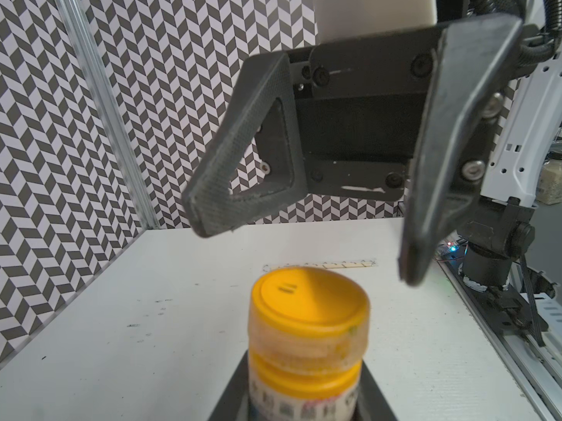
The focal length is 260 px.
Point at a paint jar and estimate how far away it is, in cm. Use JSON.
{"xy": [307, 360], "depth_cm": 6.0}
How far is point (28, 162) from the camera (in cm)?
44.4
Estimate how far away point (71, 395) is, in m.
0.338
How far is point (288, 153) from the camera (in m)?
0.129
